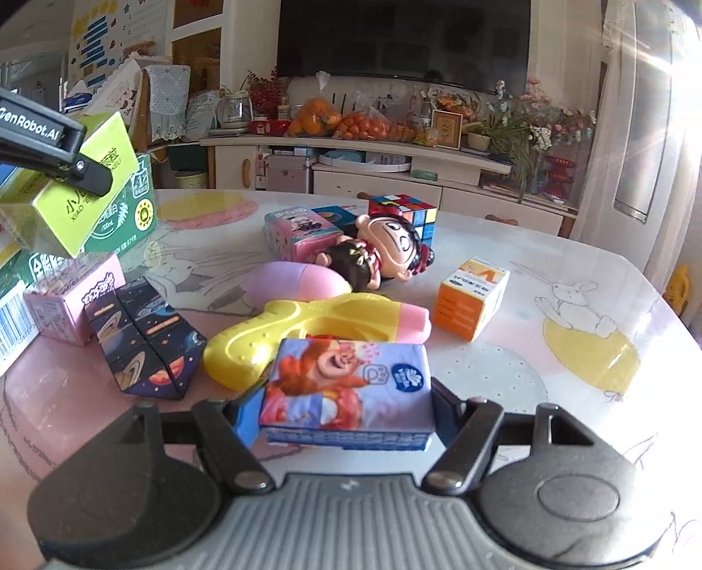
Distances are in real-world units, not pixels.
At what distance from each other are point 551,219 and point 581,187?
30.1 centimetres

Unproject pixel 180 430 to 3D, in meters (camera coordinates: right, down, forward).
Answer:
(-0.047, 0.034, 0.077)

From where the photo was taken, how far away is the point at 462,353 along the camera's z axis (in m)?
0.206

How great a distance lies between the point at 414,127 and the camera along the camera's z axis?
1.180 meters

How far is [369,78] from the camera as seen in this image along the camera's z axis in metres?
1.240

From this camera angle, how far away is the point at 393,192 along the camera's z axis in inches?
48.66

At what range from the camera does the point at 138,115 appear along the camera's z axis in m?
1.131

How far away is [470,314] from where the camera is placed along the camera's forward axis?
20.5cm

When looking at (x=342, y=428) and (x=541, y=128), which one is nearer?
(x=342, y=428)

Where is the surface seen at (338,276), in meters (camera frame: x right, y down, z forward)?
(-0.008, -0.019, 0.215)

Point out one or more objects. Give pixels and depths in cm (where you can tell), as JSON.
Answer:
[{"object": "orange box", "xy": [470, 303], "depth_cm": 20.2}, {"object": "planet-print box", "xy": [145, 347], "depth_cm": 15.2}, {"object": "doll", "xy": [377, 254], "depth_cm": 24.1}, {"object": "yellow water gun", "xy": [307, 333]}, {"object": "pink box", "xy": [70, 294], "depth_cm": 16.3}, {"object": "purple cartoon tissue pack", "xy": [351, 390], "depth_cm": 11.0}]

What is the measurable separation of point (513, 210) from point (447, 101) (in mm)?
578

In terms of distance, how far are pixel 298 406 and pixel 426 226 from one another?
0.813 ft

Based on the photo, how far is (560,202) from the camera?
1080mm

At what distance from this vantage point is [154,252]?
0.307 m

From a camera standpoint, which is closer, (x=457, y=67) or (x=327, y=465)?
(x=327, y=465)

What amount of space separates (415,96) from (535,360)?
4.362 ft

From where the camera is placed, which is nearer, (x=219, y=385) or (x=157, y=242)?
(x=219, y=385)
